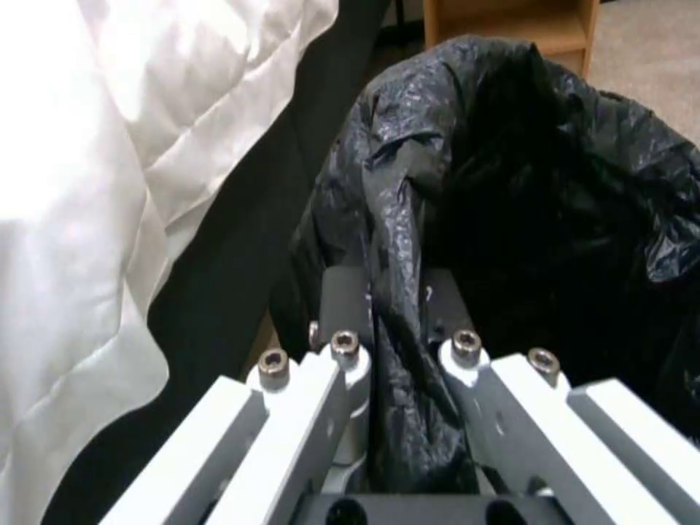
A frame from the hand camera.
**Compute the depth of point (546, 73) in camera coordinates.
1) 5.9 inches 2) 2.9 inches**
1)

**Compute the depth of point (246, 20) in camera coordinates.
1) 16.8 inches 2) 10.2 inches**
2)

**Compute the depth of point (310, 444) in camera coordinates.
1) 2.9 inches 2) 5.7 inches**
1)

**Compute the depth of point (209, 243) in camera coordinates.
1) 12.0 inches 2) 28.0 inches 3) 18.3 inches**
1)

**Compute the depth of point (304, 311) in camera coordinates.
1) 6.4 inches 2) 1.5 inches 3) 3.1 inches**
1)

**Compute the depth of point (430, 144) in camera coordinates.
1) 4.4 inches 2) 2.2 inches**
1)

